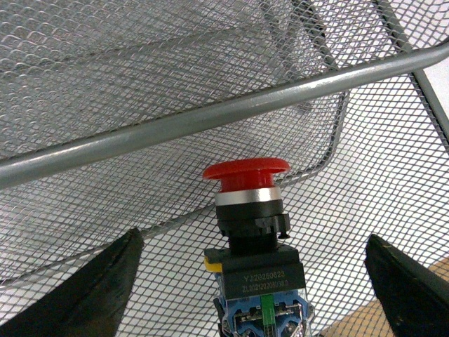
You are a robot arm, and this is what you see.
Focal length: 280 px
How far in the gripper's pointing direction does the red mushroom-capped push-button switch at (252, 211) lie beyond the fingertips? That'd be 1.3 cm.
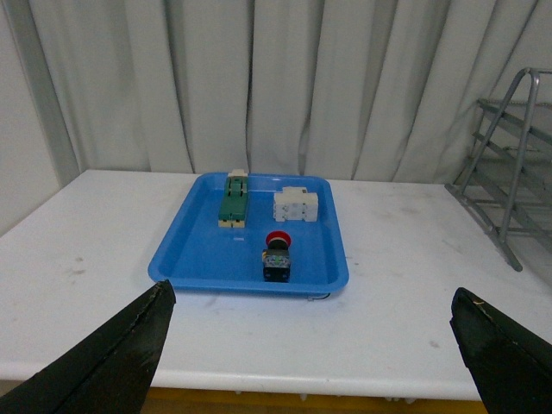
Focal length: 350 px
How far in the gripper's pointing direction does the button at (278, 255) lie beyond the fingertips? That'd be 30.4 cm.
